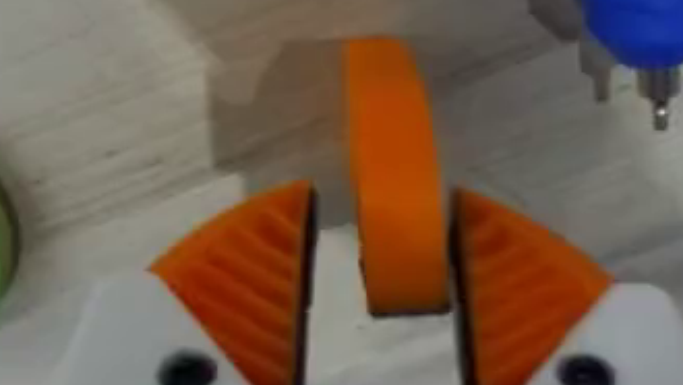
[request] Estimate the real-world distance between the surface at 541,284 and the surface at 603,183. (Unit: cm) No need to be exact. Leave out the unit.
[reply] 14
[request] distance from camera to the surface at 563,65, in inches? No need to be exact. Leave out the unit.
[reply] 10
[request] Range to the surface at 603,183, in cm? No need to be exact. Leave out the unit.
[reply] 27
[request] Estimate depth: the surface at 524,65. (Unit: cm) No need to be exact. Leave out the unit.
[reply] 25
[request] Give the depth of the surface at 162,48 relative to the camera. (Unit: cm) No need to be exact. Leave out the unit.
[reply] 24
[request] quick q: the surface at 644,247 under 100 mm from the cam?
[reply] no
